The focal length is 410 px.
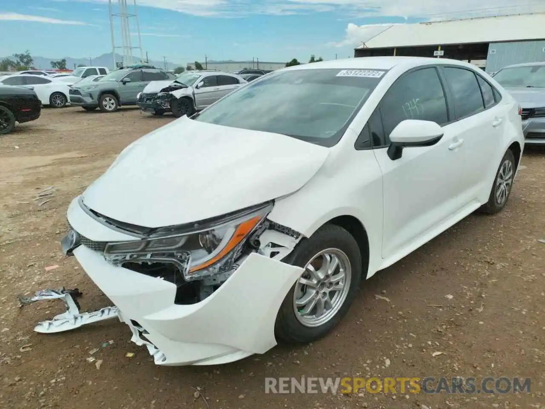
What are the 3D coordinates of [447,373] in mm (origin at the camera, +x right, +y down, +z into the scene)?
(1000, 964, 2324)

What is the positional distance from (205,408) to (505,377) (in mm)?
1670

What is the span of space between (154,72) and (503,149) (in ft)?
51.2

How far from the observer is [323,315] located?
100 inches

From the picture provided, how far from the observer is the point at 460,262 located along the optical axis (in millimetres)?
3559

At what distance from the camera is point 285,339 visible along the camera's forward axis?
2.34m

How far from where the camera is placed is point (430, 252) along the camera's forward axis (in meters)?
3.77

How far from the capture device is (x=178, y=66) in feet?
254

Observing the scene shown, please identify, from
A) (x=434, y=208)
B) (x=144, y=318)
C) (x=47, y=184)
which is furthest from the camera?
(x=47, y=184)

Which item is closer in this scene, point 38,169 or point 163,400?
point 163,400

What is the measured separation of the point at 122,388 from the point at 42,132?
1129 cm

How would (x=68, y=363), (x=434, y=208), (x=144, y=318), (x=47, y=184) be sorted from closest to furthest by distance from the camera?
(x=144, y=318) → (x=68, y=363) → (x=434, y=208) → (x=47, y=184)

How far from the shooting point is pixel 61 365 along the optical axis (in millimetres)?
2434

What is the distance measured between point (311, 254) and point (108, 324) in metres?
1.57

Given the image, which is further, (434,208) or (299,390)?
(434,208)

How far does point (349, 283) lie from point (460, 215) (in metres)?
1.68

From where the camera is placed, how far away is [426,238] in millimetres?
3225

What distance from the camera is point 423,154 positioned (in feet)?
9.80

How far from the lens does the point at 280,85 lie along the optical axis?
335 centimetres

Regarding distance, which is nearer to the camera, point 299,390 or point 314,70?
point 299,390

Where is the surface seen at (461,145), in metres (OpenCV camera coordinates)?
(1.58, -0.50, 3.42)

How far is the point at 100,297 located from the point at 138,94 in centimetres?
1478

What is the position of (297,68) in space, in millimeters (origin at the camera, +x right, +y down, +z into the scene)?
(217, -1180, 3543)
